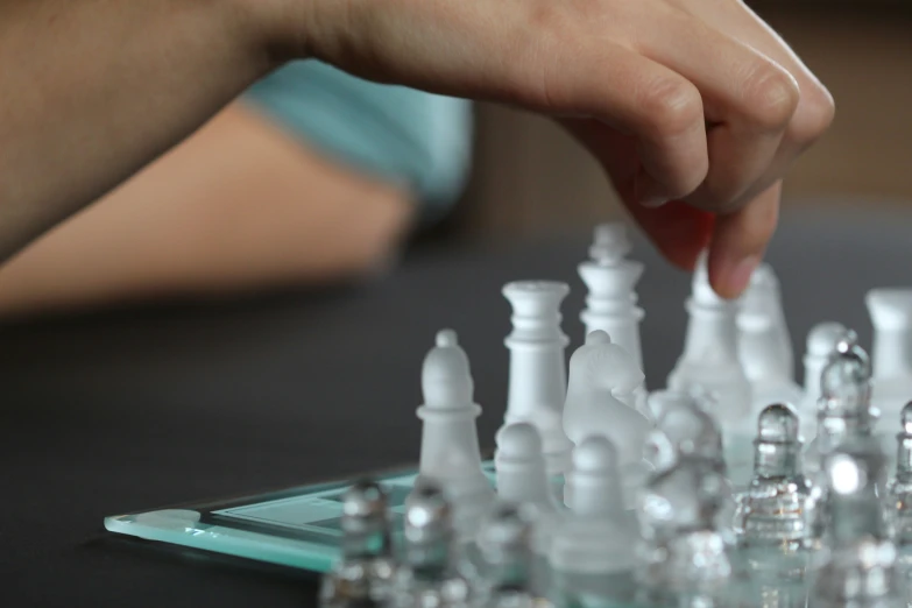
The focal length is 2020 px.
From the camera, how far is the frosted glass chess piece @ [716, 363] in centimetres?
Estimated at 54.6 cm.
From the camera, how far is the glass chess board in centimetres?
Estimated at 42.9 cm.
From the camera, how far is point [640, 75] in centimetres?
Estimated at 46.6 cm.
